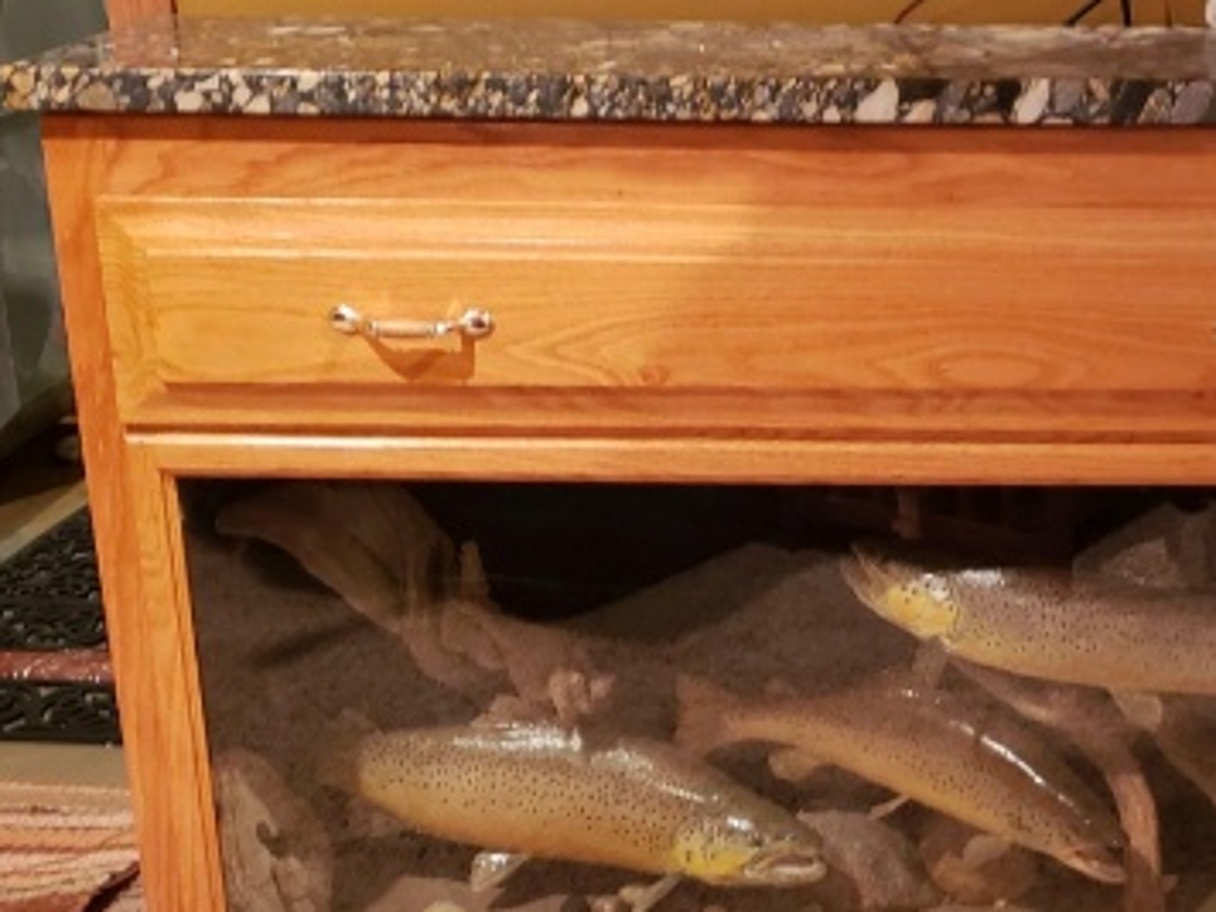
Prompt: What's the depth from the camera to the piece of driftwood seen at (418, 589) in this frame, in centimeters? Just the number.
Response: 206.8

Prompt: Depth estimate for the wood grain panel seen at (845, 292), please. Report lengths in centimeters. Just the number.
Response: 191.8

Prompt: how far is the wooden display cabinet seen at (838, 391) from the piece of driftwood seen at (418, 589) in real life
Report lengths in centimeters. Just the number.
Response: 35.4

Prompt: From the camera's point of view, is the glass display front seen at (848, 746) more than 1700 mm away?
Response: yes

